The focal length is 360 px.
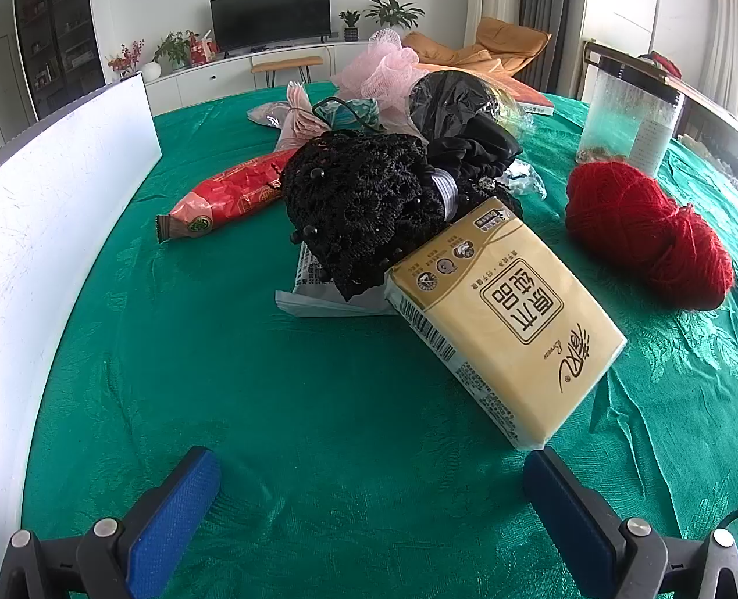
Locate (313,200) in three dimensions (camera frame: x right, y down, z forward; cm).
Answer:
(-2.0, -3.7, 12.8)

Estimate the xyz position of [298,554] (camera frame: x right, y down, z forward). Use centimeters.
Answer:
(-2.1, 7.4, 8.4)

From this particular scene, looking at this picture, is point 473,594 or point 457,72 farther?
point 457,72

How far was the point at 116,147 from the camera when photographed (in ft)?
0.706

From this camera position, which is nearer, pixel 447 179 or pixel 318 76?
pixel 447 179

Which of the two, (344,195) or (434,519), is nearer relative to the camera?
(434,519)

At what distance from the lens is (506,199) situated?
0.145 metres

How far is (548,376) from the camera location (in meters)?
0.080

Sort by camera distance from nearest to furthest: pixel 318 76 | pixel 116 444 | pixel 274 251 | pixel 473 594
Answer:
pixel 473 594 → pixel 116 444 → pixel 274 251 → pixel 318 76

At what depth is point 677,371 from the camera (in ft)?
0.412

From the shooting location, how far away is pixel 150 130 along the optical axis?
27.8cm

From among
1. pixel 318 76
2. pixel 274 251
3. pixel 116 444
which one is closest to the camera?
pixel 116 444

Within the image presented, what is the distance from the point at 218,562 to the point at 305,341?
0.089 meters

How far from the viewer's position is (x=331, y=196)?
126mm

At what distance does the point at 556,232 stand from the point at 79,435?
0.894 feet

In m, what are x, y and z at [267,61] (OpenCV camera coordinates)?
(-0.716, -1.751, 2.113)

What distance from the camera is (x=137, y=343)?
141 mm

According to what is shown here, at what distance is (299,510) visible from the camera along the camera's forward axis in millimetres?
94

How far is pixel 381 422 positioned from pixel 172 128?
0.465 meters

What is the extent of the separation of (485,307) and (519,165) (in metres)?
0.174

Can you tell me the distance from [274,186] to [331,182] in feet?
0.297

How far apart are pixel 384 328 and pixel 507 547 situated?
0.310 ft

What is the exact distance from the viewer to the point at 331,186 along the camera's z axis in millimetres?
127
